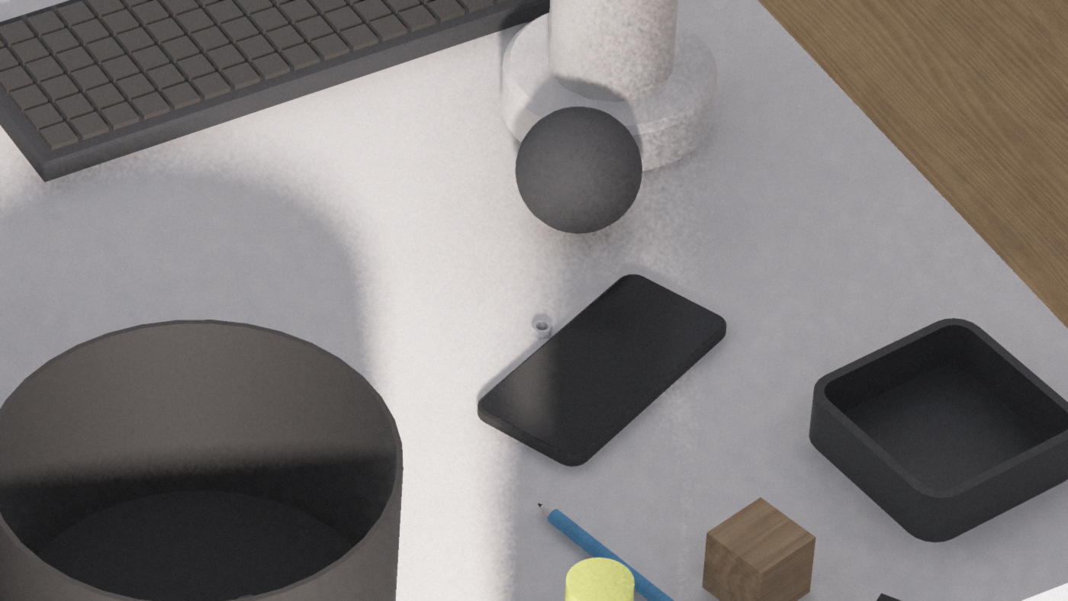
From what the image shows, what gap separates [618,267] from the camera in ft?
7.681

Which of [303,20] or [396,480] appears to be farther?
[303,20]

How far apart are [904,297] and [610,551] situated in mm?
265

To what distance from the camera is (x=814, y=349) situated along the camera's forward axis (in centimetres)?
229.6

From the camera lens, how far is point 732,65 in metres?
2.478

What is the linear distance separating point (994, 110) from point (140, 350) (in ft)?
5.532

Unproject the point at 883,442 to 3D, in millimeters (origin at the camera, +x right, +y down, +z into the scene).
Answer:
(182, 74, 2239)

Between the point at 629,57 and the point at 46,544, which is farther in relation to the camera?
the point at 629,57

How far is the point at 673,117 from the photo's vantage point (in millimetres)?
2387

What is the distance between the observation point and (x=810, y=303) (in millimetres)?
2324

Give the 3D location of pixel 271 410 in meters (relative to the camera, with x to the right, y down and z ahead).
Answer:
(-0.131, 0.055, 2.150)

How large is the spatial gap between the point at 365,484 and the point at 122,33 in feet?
1.420

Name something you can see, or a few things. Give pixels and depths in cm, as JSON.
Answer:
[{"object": "nut", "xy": [542, 326], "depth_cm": 229.9}, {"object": "phone", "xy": [601, 370], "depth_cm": 226.5}]

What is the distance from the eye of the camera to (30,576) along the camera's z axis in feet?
6.573

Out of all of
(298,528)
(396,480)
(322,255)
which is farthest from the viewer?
(322,255)

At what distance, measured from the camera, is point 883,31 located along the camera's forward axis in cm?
377.3

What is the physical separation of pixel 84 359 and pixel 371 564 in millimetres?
192

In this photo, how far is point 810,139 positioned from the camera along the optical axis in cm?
243.0
